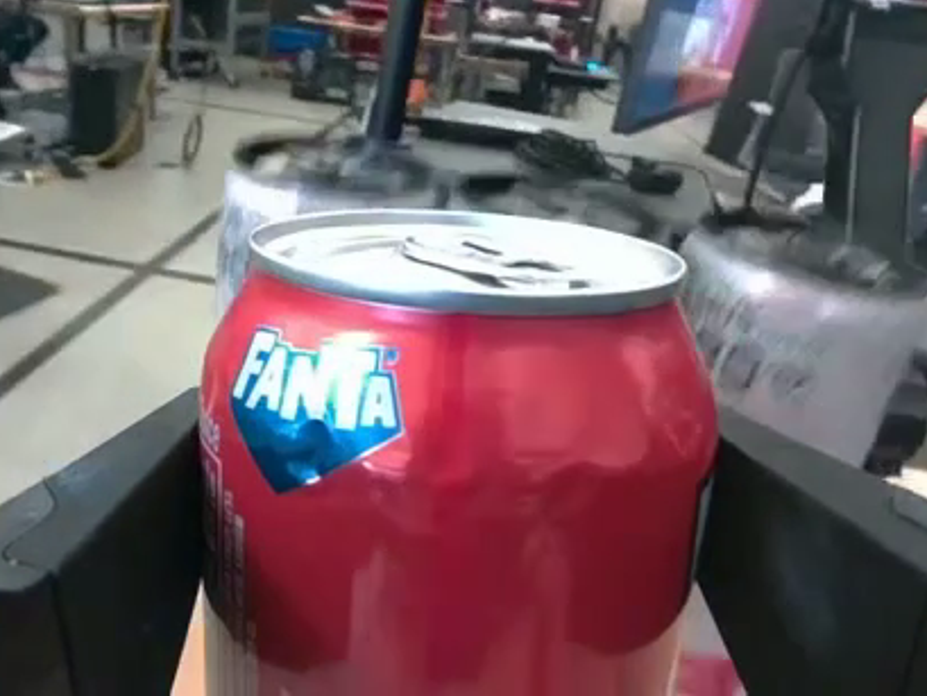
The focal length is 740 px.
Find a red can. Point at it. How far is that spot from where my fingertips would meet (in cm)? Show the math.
Where the fingertips would meet: at (443, 423), depth ≈ 11.0 cm
Red can: at (456, 434), depth ≈ 6.8 cm
Ahead = object depth − fingertip depth = 6.8 − 11.0 = -4.2 cm
Right of the fingertips ≈ -0.3 cm
Down from the fingertips ≈ -0.6 cm
Straight-line distance = √(ahead² + right² + down²) = √((-4.2)² + (-0.3)² + (-0.6)²) = 4.3 cm
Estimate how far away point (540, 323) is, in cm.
7.1
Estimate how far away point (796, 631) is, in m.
0.075
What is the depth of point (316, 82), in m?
6.016
